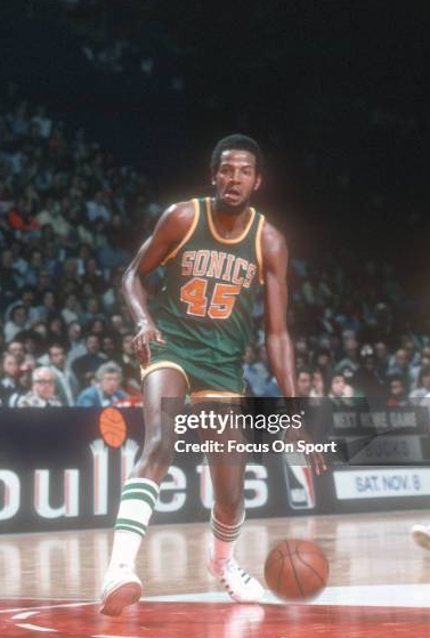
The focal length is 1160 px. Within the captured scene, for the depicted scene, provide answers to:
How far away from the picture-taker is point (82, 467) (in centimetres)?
1217

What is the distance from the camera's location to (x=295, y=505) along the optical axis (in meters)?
13.6

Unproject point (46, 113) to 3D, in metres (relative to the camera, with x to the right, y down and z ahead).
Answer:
(-2.96, -3.60, 20.37)

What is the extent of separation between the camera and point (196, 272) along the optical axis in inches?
237

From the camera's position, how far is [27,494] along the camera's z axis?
11.8 m

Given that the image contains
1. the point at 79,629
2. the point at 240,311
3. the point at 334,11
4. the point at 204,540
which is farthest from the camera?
the point at 334,11

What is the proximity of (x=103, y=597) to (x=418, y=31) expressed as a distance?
17.0 m

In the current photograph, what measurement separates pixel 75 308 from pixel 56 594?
8.83 m

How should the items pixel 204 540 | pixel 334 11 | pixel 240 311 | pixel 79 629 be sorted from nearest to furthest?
pixel 79 629, pixel 240 311, pixel 204 540, pixel 334 11

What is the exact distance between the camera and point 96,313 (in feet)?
50.5

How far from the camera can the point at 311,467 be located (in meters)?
5.89

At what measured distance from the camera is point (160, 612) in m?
5.81

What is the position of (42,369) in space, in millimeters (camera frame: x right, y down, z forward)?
(-1815, 529, 12247)

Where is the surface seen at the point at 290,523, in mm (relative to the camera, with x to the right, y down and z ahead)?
(817, 2217, 12635)

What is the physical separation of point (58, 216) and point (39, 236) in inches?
40.2

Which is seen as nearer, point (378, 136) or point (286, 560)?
point (286, 560)

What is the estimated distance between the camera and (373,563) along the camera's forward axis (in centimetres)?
836

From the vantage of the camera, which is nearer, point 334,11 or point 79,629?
point 79,629

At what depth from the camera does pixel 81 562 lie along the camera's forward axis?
878cm

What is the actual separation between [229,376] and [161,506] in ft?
22.3

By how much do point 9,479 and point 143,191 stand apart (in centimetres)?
989

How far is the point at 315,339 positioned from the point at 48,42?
7.89 metres
